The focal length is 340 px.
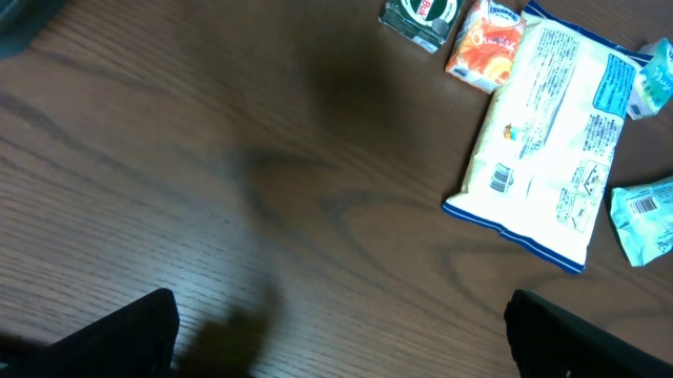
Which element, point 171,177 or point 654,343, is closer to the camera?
point 171,177

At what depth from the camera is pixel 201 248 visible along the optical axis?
0.854 ft

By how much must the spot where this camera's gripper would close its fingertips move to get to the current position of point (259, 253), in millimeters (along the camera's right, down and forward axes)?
(-62, 17, 175)

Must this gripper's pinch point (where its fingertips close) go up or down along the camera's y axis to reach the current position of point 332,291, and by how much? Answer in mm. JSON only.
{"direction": "down", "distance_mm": 51}

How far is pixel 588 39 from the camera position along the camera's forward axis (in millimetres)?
316

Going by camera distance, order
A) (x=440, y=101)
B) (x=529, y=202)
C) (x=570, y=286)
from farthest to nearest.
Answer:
(x=570, y=286) → (x=440, y=101) → (x=529, y=202)

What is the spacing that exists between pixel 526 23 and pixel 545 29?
0.058 ft

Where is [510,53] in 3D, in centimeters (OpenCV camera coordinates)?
(15.3, -12.2, 30.2)

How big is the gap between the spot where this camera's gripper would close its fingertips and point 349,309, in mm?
203

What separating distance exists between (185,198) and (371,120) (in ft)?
0.55

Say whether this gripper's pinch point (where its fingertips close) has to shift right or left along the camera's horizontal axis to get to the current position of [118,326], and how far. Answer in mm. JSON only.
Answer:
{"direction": "left", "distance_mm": 48}

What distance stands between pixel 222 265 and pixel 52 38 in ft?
0.67

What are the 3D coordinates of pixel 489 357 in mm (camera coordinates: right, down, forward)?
(142, 157, 317)

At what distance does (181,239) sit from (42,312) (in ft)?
0.33

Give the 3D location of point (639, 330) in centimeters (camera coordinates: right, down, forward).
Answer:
(32.5, 15.1, 36.4)

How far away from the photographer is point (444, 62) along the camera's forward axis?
0.32m

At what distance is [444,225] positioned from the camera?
31.3cm

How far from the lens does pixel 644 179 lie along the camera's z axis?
382 mm

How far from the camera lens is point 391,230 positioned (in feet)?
0.98

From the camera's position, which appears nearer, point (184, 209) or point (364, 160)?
point (184, 209)

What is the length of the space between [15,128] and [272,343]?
0.791 ft

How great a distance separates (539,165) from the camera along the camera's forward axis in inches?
11.66

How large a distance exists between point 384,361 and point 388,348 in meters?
0.01

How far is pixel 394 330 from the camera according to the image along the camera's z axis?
0.970ft

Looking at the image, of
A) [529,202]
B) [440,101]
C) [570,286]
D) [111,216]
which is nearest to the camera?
[111,216]

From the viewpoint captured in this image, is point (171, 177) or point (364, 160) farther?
point (364, 160)

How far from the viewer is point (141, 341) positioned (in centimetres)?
8.2
